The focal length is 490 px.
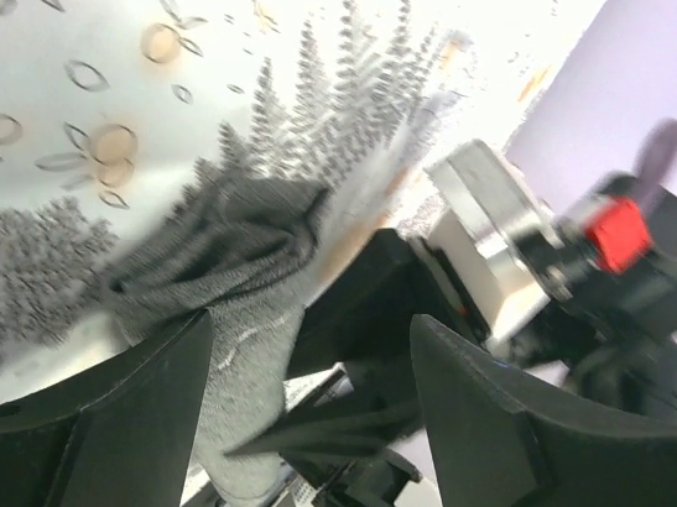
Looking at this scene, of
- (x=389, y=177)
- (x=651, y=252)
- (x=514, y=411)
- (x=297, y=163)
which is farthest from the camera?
(x=389, y=177)

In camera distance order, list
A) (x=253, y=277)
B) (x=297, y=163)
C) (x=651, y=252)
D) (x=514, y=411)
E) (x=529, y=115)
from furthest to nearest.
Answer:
(x=529, y=115), (x=651, y=252), (x=297, y=163), (x=253, y=277), (x=514, y=411)

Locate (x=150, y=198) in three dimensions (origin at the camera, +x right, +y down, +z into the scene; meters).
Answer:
(-0.050, -0.014, 0.125)

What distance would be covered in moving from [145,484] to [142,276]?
6.1 cm

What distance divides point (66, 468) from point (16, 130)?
60 millimetres

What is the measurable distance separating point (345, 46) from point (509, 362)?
0.551 ft

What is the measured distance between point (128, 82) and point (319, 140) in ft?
0.305

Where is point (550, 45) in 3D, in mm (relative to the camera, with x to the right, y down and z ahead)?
(177, -174, 416)

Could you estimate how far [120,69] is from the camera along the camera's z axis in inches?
3.74

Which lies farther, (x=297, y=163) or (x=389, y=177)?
(x=389, y=177)

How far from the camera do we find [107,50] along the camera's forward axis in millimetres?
90

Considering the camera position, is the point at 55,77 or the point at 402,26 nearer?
the point at 55,77

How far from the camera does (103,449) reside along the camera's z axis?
0.239 ft

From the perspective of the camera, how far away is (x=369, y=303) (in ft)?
0.737

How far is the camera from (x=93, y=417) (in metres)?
0.070

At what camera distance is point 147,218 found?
0.423ft

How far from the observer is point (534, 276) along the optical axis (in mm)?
175

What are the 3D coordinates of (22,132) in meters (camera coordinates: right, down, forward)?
(-0.058, -0.022, 0.086)

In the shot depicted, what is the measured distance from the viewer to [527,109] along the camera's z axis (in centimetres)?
52.5

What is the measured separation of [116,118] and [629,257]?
0.658ft

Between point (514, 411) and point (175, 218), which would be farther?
point (175, 218)

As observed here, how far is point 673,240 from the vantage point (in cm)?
20.9

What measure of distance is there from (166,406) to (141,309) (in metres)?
0.038
